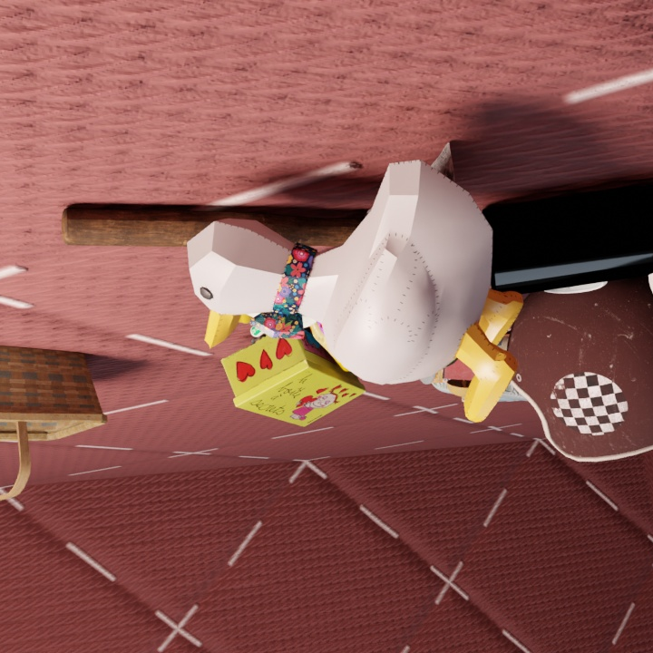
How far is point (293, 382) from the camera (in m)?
1.154
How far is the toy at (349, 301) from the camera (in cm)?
64.8
